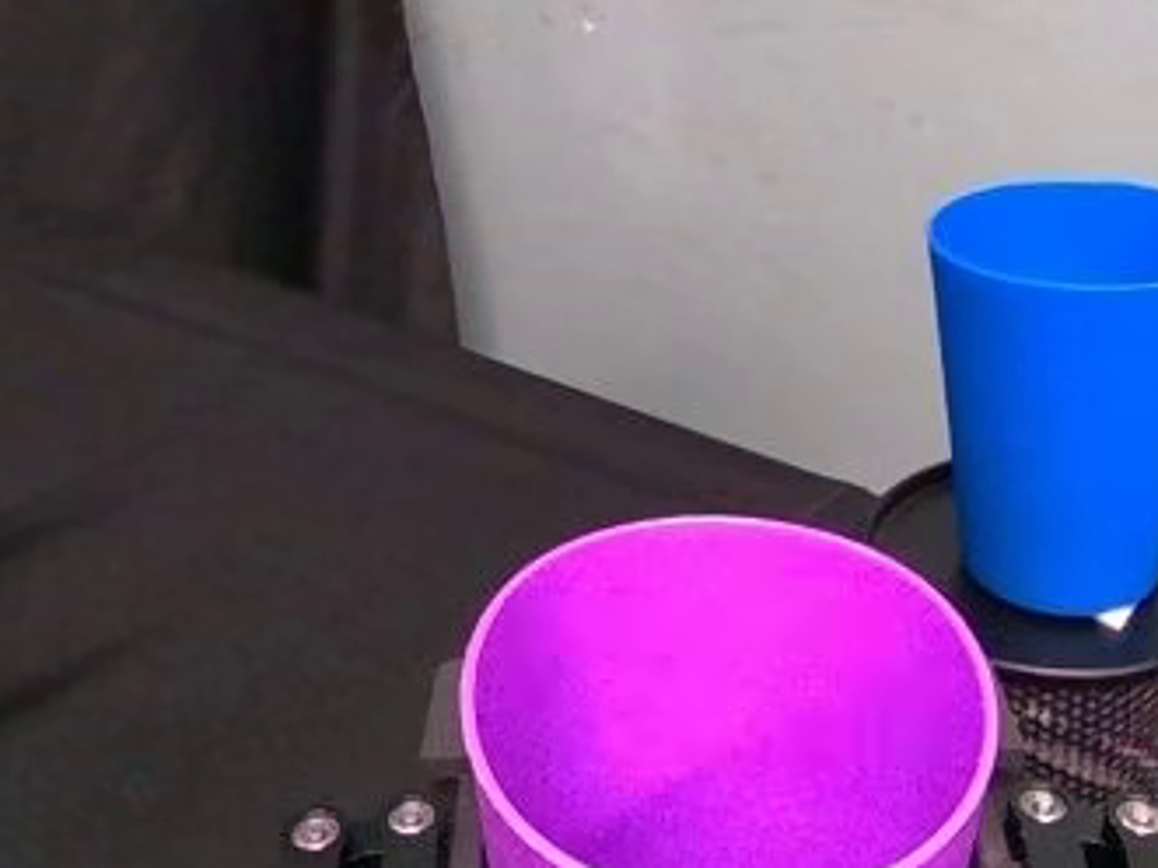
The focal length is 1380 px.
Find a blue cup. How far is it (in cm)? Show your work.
Position in the image: (1047, 509)
Edges: (1086, 183), (1086, 614)
Span in the image = 614 - 183 = 431 px
True span ≈ 9.6 cm
Depth = focal length × true span / span in the image = 1380 × 9.6 / 431 = 30.7 cm
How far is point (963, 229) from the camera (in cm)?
30.6
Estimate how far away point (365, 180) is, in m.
1.018
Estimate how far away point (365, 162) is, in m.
1.013
